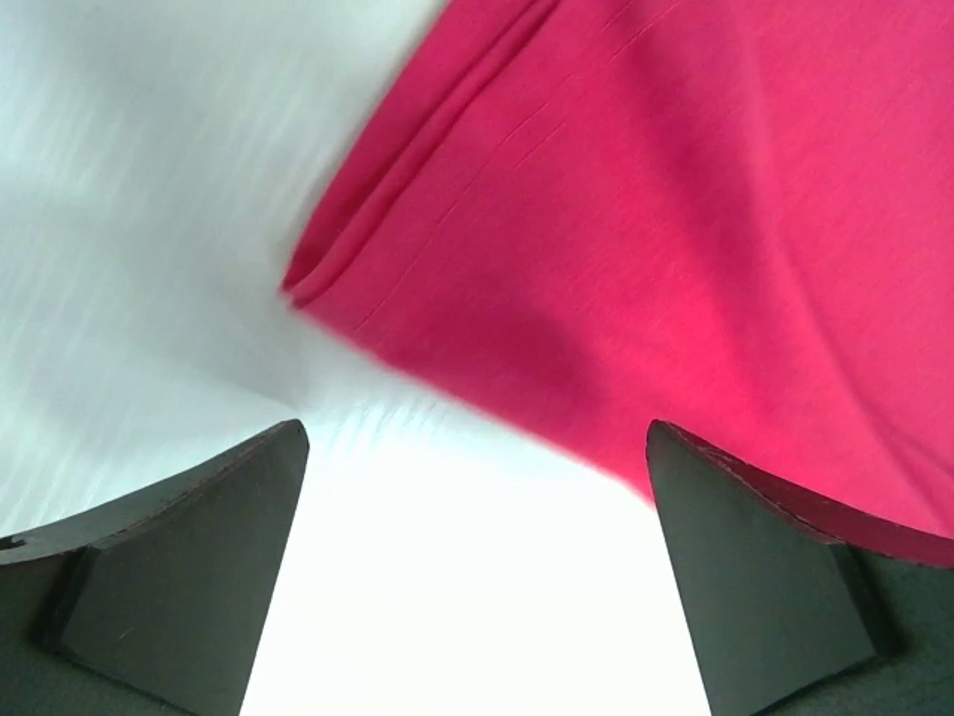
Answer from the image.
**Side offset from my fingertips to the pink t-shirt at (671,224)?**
Right 0.059 metres.

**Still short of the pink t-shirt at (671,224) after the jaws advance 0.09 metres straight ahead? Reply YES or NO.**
NO.

